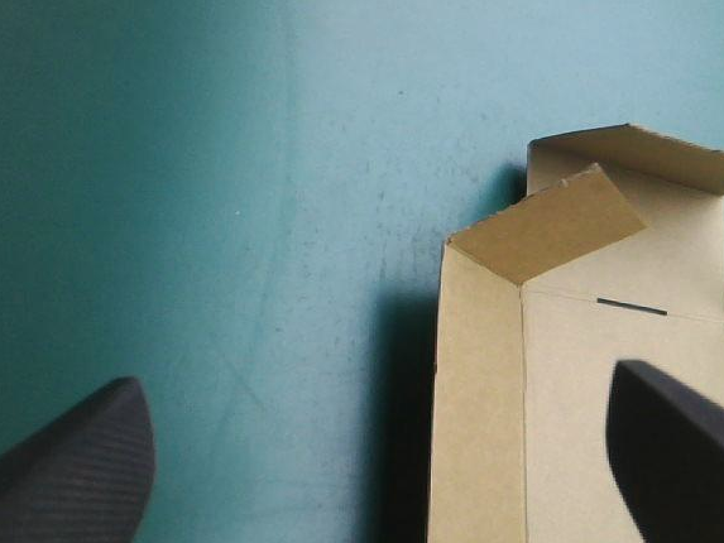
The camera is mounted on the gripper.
Seen from the camera, the spot at (284, 159) lies at a depth of 39.1 centimeters.
Seen from the camera, the spot at (197, 496) lies at a depth of 32.4 centimeters.
Seen from the camera, the spot at (187, 182) lies at a depth of 36.7 centimeters.
Seen from the camera, the spot at (378, 364) lies at a depth of 37.3 centimeters.
Seen from the camera, the spot at (612, 512) lies at a depth of 39.5 centimeters.
Seen from the camera, the spot at (271, 446) lies at a depth of 34.1 centimeters.
Seen from the camera, the spot at (277, 289) lies at a depth of 36.6 centimeters.
